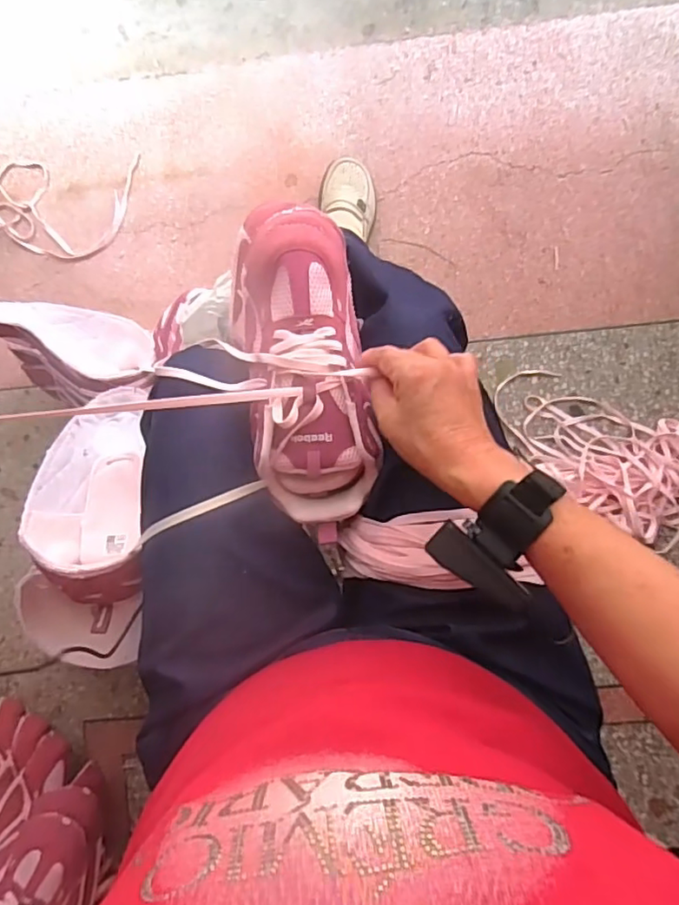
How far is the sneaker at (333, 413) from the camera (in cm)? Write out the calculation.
Edges: (274, 206), (335, 543)
True size across the line of sight ≈ 30.4 cm
Apparent size = sqrt((335 - 274)^2 + (543 - 206)^2) = 342 px
Focal length ≈ 580 px
Distance from the camera = focal length * true size / apparent size = 580 * 30.4 / 342 = 51.6 cm
